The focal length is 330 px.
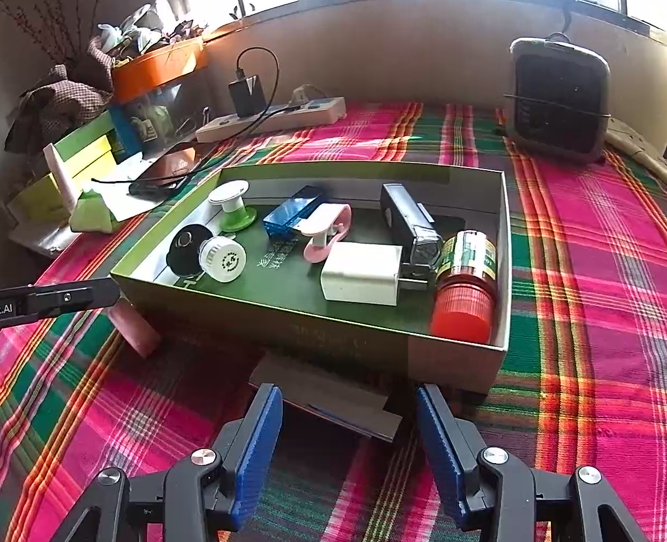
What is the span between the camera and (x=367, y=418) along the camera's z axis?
0.124 meters

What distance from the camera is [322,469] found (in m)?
0.120

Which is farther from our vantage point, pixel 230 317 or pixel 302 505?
pixel 230 317

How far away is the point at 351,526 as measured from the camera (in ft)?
0.326

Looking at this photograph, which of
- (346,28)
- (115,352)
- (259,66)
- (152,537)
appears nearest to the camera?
(152,537)

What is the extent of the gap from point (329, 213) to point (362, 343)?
0.105 metres

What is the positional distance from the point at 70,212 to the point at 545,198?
26.32 inches

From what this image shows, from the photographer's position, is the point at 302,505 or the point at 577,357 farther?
the point at 577,357

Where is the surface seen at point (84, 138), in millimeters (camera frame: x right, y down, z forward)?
(-473, -270, 467)

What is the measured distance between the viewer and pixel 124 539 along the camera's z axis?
0.142ft

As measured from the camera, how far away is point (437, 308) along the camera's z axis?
0.141 m

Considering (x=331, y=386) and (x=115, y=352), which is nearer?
(x=331, y=386)

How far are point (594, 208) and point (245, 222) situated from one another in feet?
0.978

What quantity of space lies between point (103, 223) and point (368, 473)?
0.392 metres

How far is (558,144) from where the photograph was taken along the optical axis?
0.913 feet

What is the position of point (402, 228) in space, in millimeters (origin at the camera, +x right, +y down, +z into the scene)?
(40, -25, 190)

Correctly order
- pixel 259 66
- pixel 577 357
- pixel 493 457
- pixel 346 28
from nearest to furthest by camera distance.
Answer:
pixel 493 457, pixel 577 357, pixel 346 28, pixel 259 66

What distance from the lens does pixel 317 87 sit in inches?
22.43

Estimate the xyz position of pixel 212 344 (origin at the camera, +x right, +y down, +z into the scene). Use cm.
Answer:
(-7.1, 4.1, 18.2)

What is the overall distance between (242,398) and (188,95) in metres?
0.700

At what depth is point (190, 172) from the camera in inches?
15.12

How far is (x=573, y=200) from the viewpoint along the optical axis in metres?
0.232
